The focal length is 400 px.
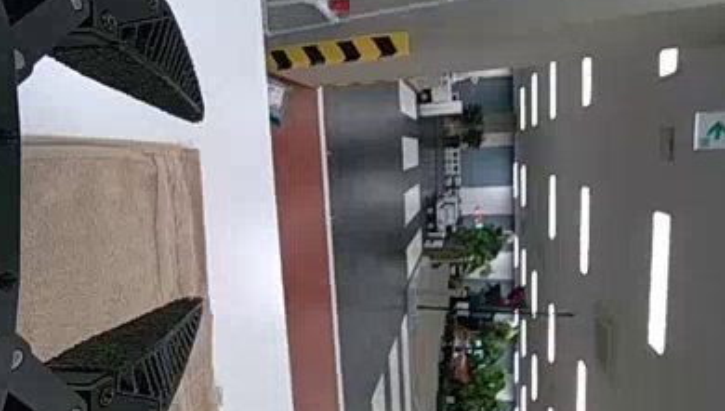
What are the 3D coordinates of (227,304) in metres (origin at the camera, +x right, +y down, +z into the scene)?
(-0.160, 0.117, 0.473)

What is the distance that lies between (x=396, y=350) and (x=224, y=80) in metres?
5.680

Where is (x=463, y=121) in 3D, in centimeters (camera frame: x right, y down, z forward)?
(264.8, -219.2, 1059.0)

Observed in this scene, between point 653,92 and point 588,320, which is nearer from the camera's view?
point 653,92

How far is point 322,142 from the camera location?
3.088 metres

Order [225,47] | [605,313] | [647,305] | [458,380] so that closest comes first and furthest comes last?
[225,47] < [647,305] < [605,313] < [458,380]

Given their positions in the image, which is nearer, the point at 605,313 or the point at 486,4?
the point at 486,4

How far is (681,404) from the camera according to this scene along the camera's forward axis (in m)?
3.271

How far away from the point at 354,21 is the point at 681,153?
9.483 ft

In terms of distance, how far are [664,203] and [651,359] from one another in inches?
59.55

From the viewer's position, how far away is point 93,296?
11.77 inches

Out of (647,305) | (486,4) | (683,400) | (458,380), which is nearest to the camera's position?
(486,4)

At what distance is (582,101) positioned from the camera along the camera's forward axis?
579.8 centimetres

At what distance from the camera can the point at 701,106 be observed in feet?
9.572

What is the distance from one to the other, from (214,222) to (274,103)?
171.9cm

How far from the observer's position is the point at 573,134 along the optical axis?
21.312ft

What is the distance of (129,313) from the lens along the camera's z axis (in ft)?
1.080

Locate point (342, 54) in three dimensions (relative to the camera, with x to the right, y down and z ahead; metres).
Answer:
(-0.101, -0.771, 2.062)

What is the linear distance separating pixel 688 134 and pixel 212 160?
3.786 m

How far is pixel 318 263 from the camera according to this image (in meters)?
2.966

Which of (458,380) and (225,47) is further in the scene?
(458,380)

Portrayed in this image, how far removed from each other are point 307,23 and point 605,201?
455.8 cm

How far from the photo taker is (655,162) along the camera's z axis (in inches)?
143.99
